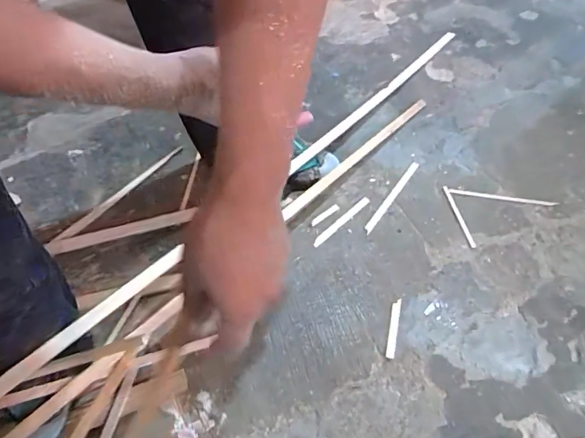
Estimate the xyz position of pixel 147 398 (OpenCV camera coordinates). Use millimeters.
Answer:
(-202, 250, 589)

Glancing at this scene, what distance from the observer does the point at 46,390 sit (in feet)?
1.775

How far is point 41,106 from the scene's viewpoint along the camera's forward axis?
951 mm

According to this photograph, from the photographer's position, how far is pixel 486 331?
65.9cm

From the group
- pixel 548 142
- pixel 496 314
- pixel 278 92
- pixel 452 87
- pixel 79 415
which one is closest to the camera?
pixel 278 92

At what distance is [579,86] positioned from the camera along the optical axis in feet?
3.426

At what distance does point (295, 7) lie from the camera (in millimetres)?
271

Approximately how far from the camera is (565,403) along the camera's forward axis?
0.589m

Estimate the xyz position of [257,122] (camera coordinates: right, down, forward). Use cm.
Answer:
(-2.3, -6.5, 28.7)

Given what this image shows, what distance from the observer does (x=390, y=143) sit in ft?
3.004

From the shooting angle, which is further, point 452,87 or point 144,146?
point 452,87

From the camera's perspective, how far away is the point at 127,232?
30.52 inches

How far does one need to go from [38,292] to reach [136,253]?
9.15 inches

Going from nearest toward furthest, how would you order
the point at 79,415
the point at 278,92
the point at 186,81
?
the point at 278,92 < the point at 186,81 < the point at 79,415

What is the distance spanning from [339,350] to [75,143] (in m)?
0.692

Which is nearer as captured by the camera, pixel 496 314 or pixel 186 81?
pixel 186 81

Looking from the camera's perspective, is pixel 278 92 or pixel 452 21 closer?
pixel 278 92

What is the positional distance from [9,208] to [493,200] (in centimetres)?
78.6

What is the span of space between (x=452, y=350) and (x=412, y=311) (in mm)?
80

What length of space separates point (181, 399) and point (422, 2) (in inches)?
50.21

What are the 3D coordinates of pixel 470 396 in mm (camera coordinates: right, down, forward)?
(253, 253, 600)

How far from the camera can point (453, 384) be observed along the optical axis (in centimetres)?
60.9

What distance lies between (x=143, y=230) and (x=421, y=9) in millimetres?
1047
